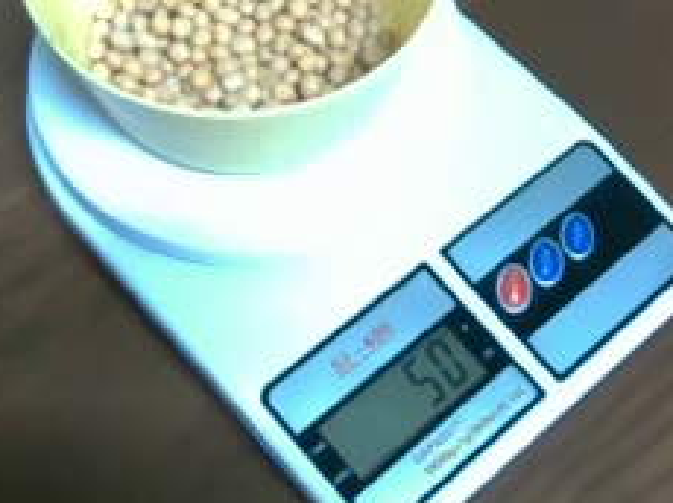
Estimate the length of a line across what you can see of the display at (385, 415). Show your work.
True span: about 5.0 cm
Endpoints: (340, 453), (466, 349)
Apparent span = sqrt((466 - 340)^2 + (453 - 349)^2) = 163 px
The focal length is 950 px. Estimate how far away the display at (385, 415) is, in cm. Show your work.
Distance = focal length * true span / apparent span = 950 * 5.0 / 163 = 29.1 cm
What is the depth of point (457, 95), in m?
0.305
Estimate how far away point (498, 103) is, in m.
0.315
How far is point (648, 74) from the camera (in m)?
0.352
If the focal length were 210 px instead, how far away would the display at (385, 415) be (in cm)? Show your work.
Distance = focal length * true span / apparent span = 210 * 5.0 / 163 = 6.4 cm
